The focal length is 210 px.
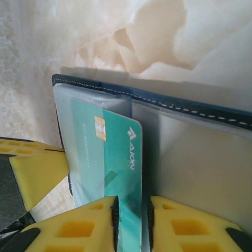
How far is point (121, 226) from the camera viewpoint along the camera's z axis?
0.348ft

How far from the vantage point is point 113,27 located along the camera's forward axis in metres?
0.098

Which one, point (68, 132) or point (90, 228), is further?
point (68, 132)

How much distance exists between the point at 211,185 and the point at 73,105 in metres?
0.078

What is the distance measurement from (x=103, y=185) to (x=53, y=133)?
10.4 cm

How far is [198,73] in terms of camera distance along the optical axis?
2.73 inches

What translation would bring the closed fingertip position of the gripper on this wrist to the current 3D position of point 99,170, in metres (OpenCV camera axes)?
(-0.017, -0.013, 0.017)

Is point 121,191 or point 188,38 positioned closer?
point 188,38

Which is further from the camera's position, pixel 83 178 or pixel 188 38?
pixel 83 178

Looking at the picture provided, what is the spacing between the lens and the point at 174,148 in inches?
3.35

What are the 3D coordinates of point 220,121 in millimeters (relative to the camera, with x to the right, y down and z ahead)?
(31, -2, 66)

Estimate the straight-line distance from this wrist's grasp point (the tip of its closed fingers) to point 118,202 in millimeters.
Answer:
7

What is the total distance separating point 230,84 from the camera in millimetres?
62

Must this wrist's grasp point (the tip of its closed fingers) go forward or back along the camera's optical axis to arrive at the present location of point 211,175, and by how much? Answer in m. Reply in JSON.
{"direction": "back", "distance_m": 0.019}

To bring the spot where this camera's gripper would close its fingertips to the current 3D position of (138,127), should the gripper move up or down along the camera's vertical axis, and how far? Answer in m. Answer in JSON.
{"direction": "up", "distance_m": 0.036}

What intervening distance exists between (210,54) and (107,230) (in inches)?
2.68

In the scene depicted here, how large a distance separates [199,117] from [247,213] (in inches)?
1.40

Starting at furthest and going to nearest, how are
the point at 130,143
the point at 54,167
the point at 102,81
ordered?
the point at 54,167 → the point at 102,81 → the point at 130,143

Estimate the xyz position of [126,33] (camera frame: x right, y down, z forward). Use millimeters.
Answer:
(0, -41, 92)

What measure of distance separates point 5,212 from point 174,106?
0.115 metres

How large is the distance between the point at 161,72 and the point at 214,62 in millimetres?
22

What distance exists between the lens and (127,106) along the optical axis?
9.4 centimetres

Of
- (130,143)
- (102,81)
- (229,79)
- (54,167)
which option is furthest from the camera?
(54,167)

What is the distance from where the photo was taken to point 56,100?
5.18 inches

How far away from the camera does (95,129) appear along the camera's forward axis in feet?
0.333

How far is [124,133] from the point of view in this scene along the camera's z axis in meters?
0.084

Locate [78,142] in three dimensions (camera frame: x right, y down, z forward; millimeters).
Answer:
(-28, 10, 121)
